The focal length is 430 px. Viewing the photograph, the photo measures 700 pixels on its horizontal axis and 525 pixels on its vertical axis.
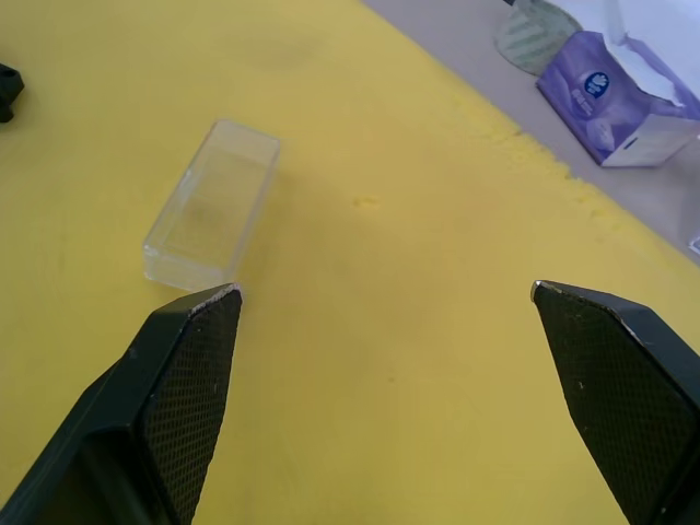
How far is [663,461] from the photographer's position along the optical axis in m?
0.06

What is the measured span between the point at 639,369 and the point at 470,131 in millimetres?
285

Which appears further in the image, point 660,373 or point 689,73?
point 689,73

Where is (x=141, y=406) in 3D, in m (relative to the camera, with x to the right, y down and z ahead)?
(-0.027, 0.019, 0.058)

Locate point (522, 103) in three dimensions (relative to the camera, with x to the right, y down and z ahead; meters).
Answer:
(0.160, -0.148, 0.390)

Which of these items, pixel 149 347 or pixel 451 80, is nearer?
pixel 149 347

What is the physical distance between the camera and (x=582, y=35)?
0.37 meters

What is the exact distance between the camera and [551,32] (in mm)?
410

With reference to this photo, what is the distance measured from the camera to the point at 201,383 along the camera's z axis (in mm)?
76

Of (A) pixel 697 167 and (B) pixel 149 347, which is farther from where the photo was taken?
(A) pixel 697 167

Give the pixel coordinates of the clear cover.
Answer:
[212,206]

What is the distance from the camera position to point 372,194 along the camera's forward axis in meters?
0.24

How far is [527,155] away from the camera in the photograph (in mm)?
326

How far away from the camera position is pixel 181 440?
6.7cm

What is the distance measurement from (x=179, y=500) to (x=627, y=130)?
398 mm

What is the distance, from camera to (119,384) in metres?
0.06

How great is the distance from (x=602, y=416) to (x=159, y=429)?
73 millimetres
